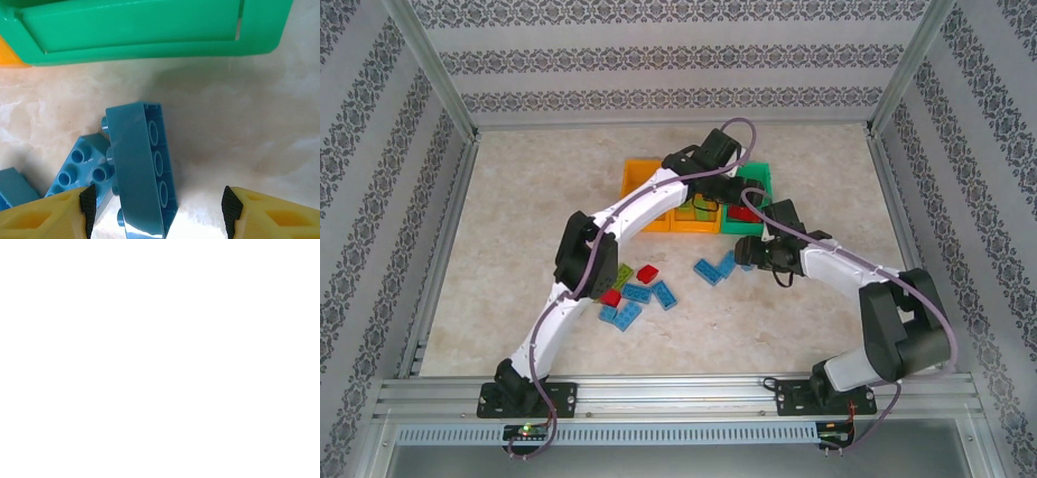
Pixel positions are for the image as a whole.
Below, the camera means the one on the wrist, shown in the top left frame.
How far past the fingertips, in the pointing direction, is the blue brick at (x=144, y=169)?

Approximately 0.7cm.

